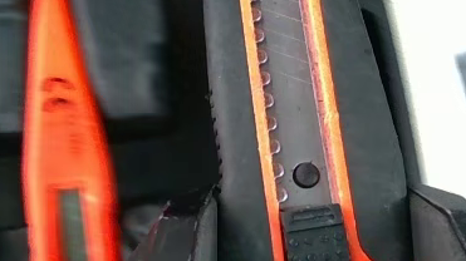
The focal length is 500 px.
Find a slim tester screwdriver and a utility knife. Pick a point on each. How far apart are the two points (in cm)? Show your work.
Slim tester screwdriver: pixel (62, 187), depth ≈ 10.0 cm
Utility knife: pixel (300, 187), depth ≈ 9.3 cm
Offset across the image ≈ 4.8 cm
Depth offset = 10.0 − 9.3 = 0.7 cm
Distance = √(offset across the image² + depth offset²) = √(4.8² + 0.7²) = 4.9 cm
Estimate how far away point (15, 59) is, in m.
0.110
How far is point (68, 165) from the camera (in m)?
0.101
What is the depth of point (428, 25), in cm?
15.7
